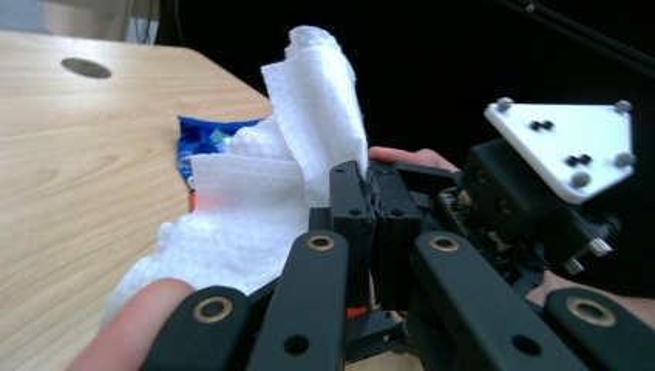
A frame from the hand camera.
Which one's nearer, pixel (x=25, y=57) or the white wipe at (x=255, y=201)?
The nearer one is the white wipe at (x=255, y=201).

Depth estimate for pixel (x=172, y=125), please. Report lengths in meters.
Somewhere near 0.376 m.

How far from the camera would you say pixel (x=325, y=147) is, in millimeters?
Roughly 145 mm from the viewpoint.

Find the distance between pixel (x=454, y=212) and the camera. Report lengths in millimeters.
It's 173 mm away.

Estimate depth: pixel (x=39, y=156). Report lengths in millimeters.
It's roughly 255 mm from the lens.

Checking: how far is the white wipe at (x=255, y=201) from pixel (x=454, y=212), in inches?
Looks like 4.2 in.

